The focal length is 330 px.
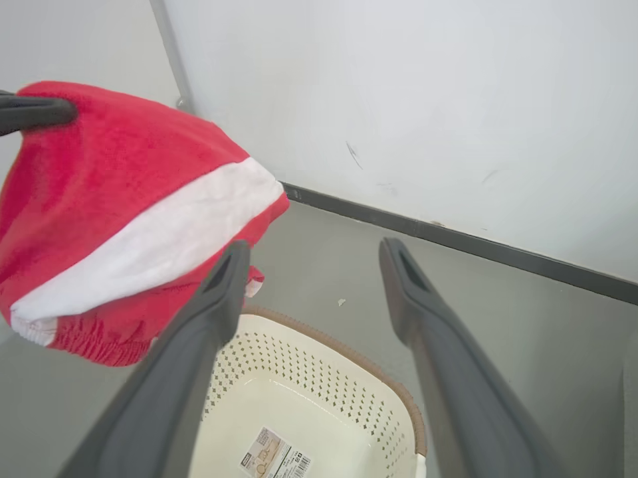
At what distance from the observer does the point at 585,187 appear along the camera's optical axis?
51.4 cm

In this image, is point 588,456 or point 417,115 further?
point 417,115

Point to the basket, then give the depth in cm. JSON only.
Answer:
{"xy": [296, 371], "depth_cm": 46.3}

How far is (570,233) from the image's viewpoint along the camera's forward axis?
0.571 meters

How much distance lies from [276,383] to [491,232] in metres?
0.477

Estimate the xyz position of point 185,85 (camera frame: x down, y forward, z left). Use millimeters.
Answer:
(-380, 787, 327)

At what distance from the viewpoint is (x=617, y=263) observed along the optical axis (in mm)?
562

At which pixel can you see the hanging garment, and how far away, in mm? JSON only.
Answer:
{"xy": [123, 198], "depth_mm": 139}

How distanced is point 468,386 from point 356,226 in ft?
2.372

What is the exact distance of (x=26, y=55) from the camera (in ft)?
1.656

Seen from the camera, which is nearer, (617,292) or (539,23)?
(539,23)

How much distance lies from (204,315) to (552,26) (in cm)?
54.0

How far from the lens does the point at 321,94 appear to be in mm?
633

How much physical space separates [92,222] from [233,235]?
6.3 cm

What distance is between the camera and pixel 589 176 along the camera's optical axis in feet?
1.638

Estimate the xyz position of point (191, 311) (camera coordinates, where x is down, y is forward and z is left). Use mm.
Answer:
(18, 78, 31)

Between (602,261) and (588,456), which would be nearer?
(588,456)

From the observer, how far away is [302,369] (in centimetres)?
45.1

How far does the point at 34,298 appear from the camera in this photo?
130 millimetres
